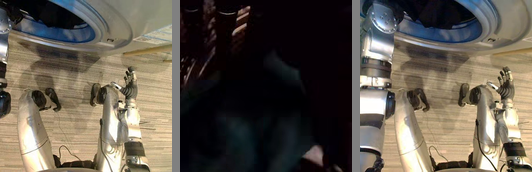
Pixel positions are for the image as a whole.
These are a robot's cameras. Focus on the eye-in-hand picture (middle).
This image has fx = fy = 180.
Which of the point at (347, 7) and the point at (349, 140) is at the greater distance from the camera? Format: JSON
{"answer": "point at (349, 140)"}

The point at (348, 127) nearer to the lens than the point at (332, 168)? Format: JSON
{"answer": true}

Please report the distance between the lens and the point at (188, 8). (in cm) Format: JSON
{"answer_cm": 8}

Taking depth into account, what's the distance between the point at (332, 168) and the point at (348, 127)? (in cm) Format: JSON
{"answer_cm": 4}

